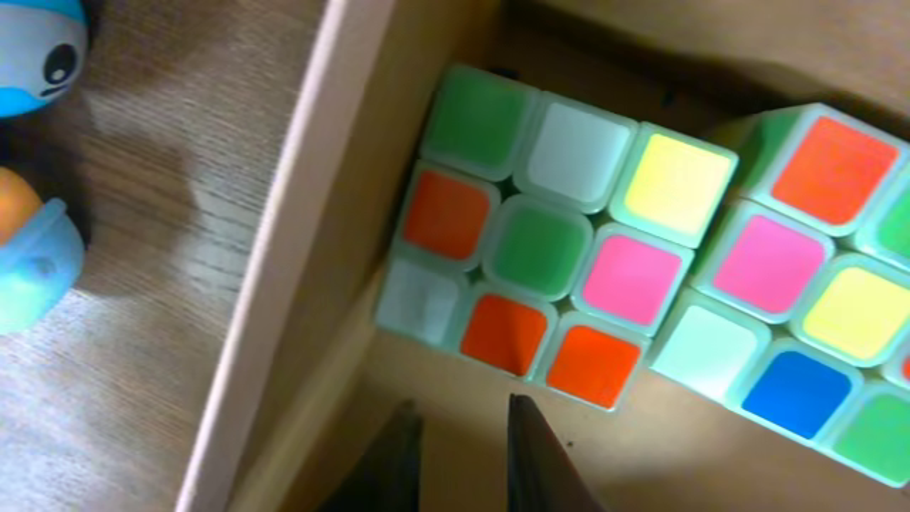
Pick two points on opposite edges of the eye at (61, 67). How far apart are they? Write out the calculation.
Actual size ≈ 1.2 cm
Endpoints: (61, 44), (61, 83)
Apparent size = 83 - 44 = 39 px
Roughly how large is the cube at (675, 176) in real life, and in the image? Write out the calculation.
Actual size ≈ 1.8 cm
Endpoints: (654, 233), (691, 136)
Apparent size = √((691 - 654)² + (233 - 136)²) = 104 px
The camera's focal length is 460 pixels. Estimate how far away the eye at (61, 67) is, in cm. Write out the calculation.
Distance from the camera = focal length × actual size / apparent size = 460 × 1.2 / 39 = 14.2 cm
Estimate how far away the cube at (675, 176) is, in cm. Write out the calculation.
Distance from the camera = focal length × actual size / apparent size = 460 × 1.8 / 104 = 8.0 cm
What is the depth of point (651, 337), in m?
0.091
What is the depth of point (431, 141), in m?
0.090
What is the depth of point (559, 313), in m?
0.092
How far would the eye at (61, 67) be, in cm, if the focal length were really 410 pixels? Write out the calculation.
Distance from the camera = focal length × actual size / apparent size = 410 × 1.2 / 39 = 12.6 cm
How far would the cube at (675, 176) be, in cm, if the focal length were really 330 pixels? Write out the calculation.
Distance from the camera = focal length × actual size / apparent size = 330 × 1.8 / 104 = 5.7 cm
